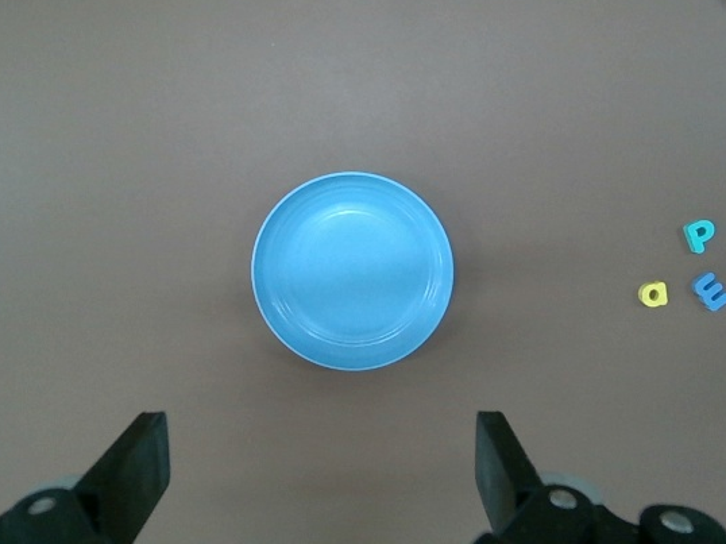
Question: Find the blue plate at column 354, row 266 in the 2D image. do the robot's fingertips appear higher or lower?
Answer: Lower.

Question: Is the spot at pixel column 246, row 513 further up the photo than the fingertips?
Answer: No.

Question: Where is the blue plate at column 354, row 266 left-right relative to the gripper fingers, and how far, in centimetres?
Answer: Right by 0.8 centimetres.

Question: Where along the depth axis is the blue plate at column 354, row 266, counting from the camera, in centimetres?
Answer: 53.0 centimetres.

